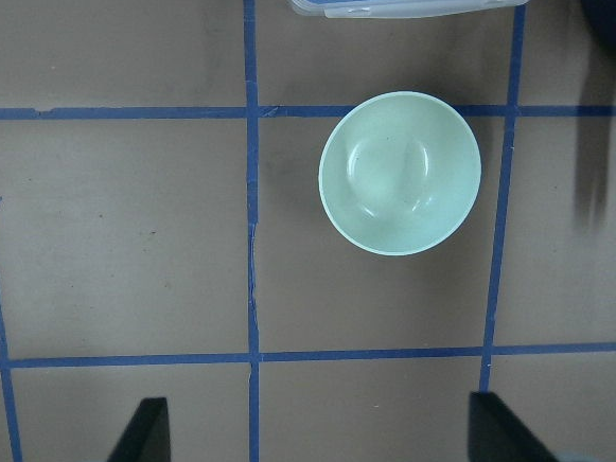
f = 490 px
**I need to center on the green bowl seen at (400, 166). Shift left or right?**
Right!

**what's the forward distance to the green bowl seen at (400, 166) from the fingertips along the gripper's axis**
Close to 31 cm.

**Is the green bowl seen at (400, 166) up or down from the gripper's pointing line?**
You'd move up.

